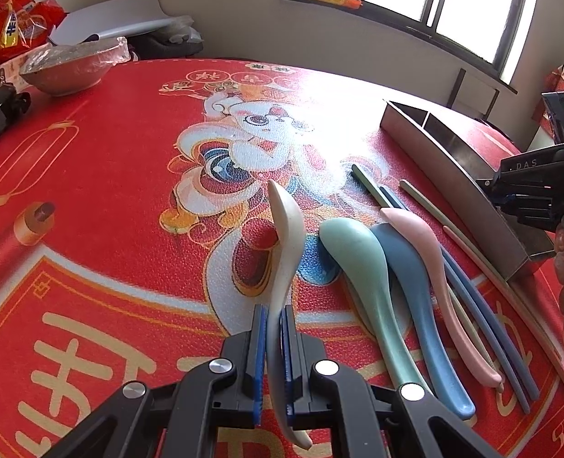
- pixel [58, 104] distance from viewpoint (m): 0.293
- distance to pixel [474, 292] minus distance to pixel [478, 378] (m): 0.051
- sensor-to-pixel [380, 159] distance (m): 0.286
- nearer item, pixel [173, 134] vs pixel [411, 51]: pixel [173, 134]
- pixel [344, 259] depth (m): 0.159
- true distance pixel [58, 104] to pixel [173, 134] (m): 0.255
